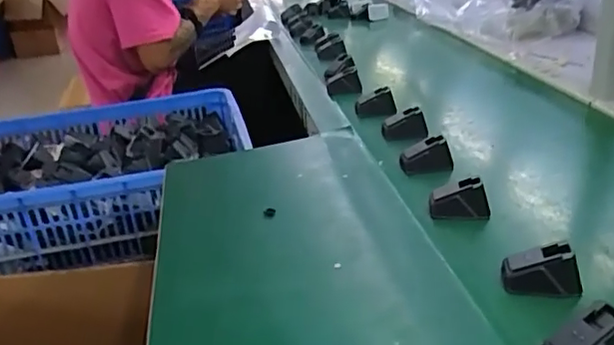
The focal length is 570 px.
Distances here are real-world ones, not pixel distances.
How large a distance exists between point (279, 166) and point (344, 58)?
1.440ft

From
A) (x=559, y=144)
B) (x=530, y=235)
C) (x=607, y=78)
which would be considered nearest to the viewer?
(x=530, y=235)

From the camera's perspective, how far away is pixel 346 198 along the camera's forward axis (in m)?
0.716

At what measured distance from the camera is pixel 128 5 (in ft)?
4.611

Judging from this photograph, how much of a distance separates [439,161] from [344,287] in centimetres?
29.6

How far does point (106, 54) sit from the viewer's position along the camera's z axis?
1.490 meters

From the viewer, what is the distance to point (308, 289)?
56.0 cm

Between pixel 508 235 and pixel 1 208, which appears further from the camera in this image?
pixel 1 208

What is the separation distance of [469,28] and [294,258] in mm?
929

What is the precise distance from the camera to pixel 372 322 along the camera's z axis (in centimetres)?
49.9

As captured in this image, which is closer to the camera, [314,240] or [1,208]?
[314,240]

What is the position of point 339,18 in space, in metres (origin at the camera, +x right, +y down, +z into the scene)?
(0.101, -0.472, 1.731)

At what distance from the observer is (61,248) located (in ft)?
3.155

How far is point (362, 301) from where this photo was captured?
528 millimetres

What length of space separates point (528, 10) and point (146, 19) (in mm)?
907

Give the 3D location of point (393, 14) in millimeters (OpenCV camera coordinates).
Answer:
(282, -513, 1833)

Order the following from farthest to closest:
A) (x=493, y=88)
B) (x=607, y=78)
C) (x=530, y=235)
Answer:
1. (x=493, y=88)
2. (x=607, y=78)
3. (x=530, y=235)

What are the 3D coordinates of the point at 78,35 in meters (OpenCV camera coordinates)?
(-0.615, -0.369, 1.527)

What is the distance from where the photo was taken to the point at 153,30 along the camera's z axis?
1416 millimetres

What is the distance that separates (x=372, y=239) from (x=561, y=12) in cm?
94.3

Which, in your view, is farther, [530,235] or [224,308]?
[530,235]

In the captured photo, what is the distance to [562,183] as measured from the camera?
3.004ft

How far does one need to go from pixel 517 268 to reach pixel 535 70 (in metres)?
0.663
